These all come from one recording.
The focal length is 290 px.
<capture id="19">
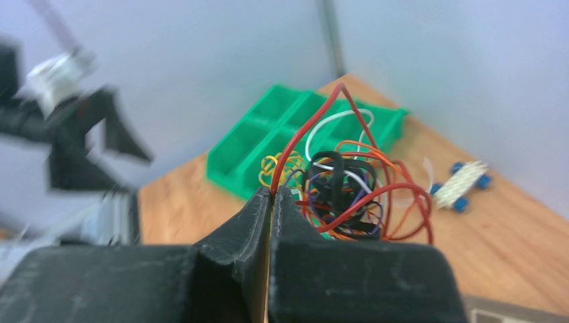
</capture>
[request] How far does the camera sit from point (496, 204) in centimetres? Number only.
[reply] 49.1
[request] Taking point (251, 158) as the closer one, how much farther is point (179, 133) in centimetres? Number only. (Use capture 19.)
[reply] 17.6
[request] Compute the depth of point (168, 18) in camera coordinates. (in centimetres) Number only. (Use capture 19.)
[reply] 64.2
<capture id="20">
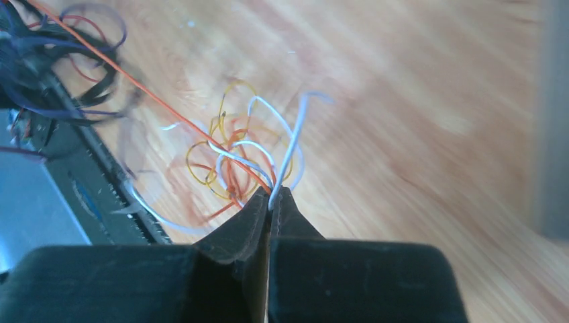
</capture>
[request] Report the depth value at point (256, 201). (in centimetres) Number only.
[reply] 11.8
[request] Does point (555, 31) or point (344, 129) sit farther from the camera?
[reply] point (344, 129)
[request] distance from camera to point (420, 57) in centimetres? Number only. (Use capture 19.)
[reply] 55.2
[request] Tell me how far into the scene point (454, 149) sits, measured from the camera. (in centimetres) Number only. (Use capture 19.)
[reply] 58.6
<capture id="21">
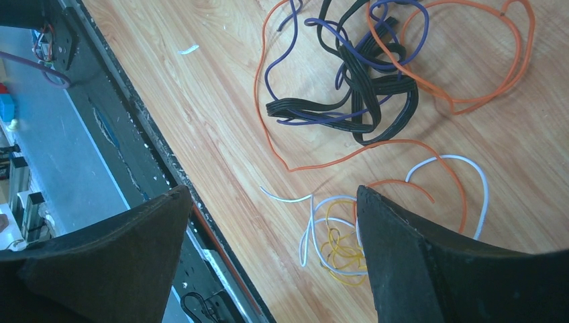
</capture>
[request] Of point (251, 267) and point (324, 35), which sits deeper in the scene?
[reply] point (251, 267)
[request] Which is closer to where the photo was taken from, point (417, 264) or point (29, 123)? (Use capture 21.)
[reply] point (417, 264)
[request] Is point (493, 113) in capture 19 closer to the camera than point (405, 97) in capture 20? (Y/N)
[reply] N
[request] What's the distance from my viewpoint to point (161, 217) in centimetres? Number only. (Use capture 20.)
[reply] 34.6
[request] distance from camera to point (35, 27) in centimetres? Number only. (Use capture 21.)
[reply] 44.6
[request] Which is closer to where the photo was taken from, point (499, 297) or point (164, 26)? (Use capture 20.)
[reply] point (499, 297)
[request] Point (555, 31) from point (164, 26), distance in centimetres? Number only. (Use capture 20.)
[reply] 30.6
